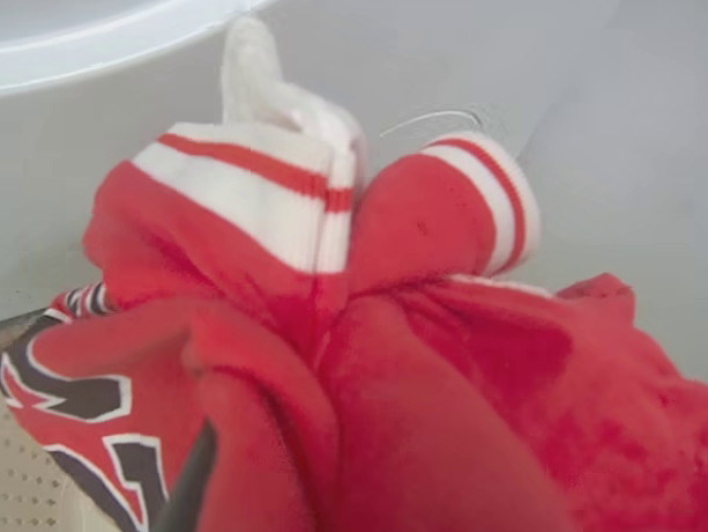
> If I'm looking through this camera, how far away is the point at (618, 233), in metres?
0.509 m
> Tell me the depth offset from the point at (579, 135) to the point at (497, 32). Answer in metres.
-0.240 m
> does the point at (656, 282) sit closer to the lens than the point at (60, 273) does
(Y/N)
N
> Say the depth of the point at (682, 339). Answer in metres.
0.470 m
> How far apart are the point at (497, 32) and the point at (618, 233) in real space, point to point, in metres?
0.267 m
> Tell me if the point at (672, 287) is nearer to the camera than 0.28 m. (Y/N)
N
